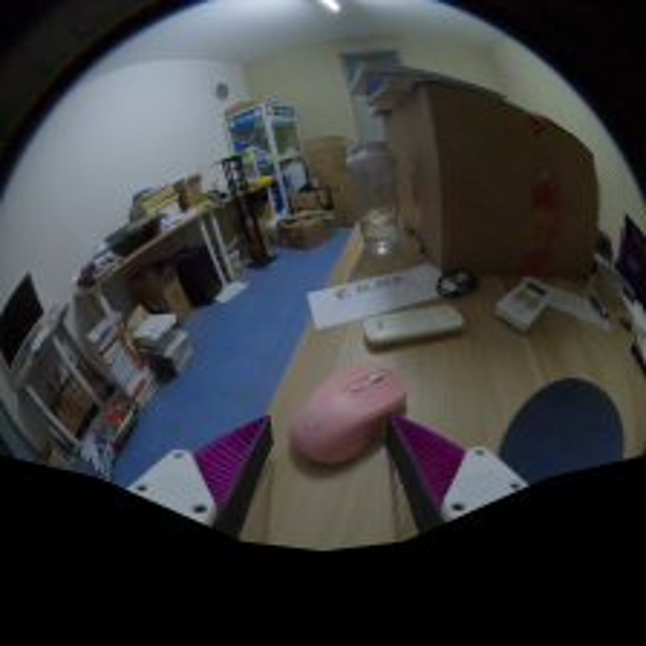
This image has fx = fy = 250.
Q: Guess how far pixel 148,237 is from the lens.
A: About 4.6 feet.
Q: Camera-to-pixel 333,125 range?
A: About 9.1 feet.
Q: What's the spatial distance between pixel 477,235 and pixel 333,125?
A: About 12.0 feet.
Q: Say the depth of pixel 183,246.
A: About 7.0 feet.
